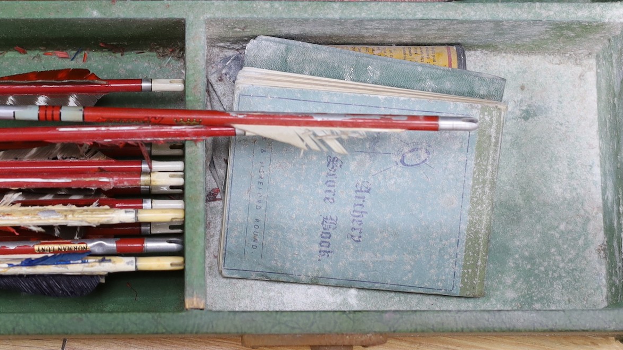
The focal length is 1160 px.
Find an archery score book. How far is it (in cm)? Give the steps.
Location: (362, 192)
Opposite edges: (226, 185), (490, 199)
Span in the image = sqrt((490 - 226)^2 + (199 - 185)^2) = 264 px
Physical span ≈ 17.2 cm
Distance = focal length * physical span / span in the image = 1160 * 17.2 / 264 = 75.6 cm
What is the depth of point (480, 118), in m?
0.74
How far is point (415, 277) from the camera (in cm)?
75.0
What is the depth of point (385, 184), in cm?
75.3
